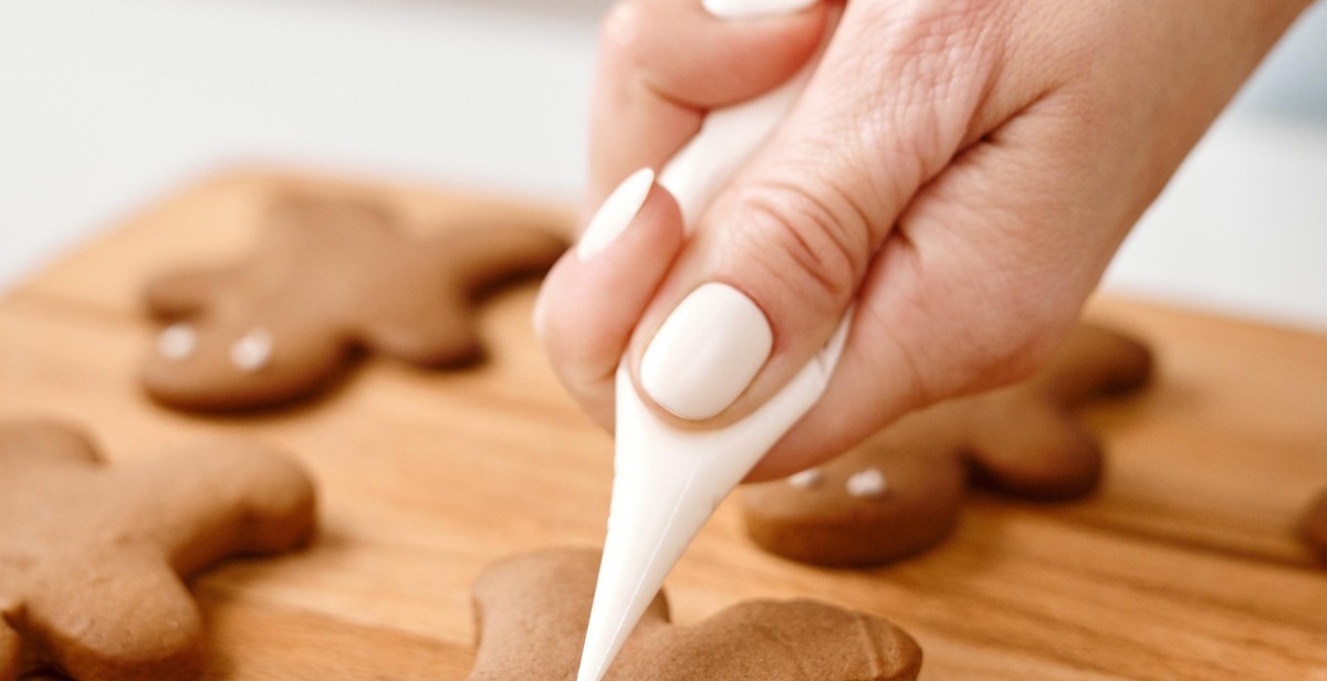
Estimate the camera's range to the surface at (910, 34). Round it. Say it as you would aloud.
Twenty-four centimetres.
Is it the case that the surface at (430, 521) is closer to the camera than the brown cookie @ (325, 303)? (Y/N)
Y.
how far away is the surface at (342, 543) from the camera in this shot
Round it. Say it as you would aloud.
Twenty-eight centimetres.
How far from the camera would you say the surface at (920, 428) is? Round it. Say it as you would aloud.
Thirty centimetres.
